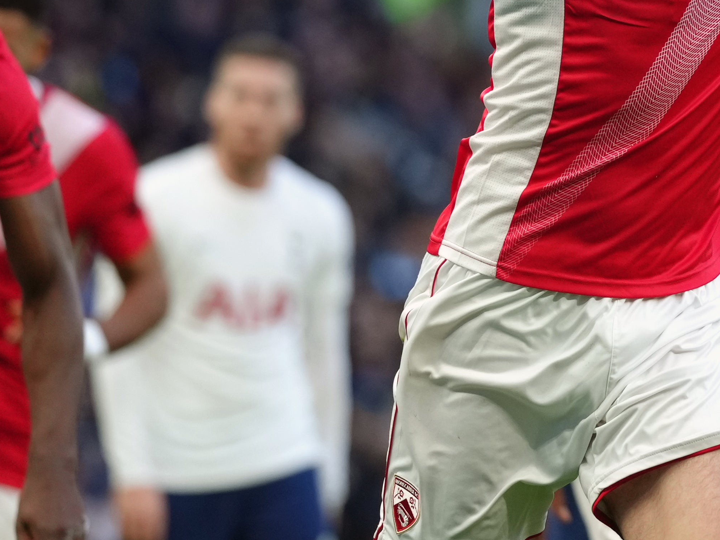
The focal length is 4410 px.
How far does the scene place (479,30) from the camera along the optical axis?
42716mm

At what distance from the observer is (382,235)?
32556mm

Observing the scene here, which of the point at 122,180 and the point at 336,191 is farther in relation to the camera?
the point at 336,191

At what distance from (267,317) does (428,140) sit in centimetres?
1834

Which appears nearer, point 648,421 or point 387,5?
point 648,421

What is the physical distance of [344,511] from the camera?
2804cm

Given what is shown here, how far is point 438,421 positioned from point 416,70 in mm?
27570

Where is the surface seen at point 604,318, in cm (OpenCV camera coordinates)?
(48, 10, 871)

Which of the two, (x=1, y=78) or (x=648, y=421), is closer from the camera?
(x=648, y=421)

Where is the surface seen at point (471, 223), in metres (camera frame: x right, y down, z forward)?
(0.22, -0.09, 8.88)

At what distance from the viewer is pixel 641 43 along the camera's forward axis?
8.59 m

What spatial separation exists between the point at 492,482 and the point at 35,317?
2064 mm

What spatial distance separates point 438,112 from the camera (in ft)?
117

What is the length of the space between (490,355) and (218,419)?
760 cm

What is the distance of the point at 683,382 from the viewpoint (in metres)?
8.63

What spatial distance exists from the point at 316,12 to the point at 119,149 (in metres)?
23.4

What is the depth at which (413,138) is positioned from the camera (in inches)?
1374

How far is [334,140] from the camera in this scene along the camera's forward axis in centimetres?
3361

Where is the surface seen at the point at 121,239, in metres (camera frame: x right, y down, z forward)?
(-0.76, -0.10, 14.06)

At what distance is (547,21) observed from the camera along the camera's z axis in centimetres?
866

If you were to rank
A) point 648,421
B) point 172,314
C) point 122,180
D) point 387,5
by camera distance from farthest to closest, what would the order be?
point 387,5
point 172,314
point 122,180
point 648,421

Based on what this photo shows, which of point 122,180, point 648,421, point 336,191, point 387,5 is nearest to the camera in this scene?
point 648,421

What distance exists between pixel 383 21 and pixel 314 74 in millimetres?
3076
